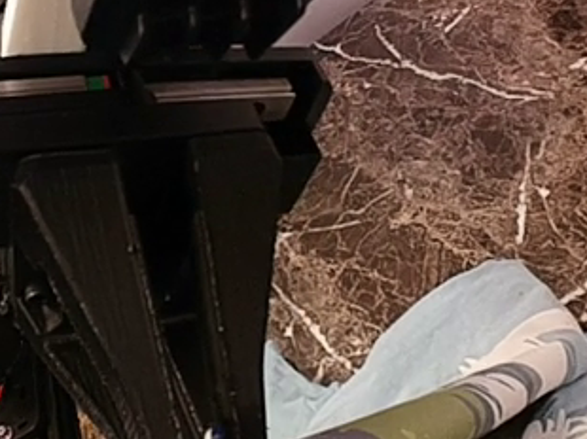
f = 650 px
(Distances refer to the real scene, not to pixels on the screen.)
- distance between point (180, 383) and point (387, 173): 15 inches
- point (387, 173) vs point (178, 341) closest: point (178, 341)
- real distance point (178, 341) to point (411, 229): 13 inches
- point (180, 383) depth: 5 inches
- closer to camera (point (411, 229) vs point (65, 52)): point (65, 52)
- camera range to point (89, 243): 4 inches
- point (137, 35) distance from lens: 4 inches
